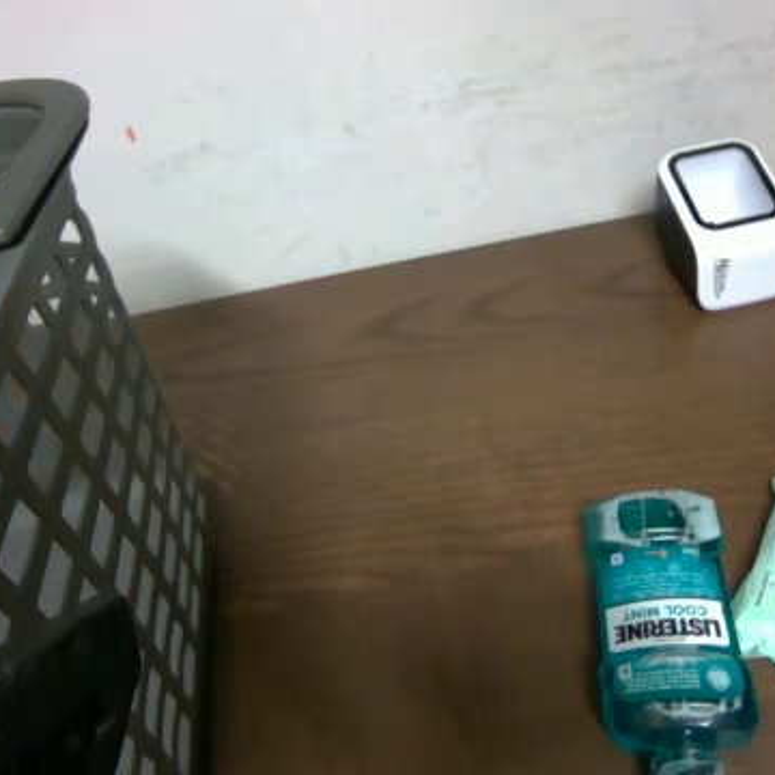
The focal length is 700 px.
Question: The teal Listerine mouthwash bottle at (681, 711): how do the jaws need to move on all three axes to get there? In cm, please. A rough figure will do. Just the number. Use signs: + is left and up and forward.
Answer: [-10, -20, 15]

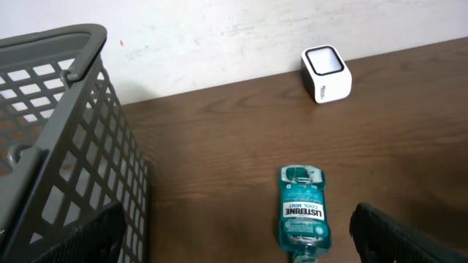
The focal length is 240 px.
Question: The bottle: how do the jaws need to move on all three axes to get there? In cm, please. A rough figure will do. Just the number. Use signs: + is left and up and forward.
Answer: [-9, -19, 16]

